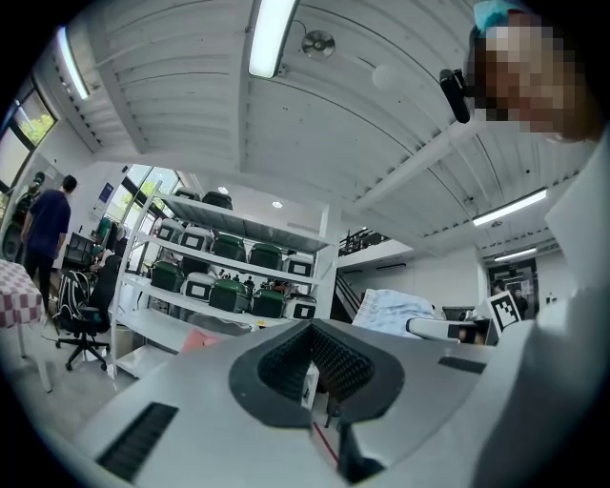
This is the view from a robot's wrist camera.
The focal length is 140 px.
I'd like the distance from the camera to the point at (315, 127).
126.2 cm
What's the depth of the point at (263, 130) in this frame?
135.2 cm
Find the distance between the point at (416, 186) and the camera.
163.5 cm
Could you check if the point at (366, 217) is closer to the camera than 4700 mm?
yes
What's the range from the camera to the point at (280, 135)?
141.2 cm
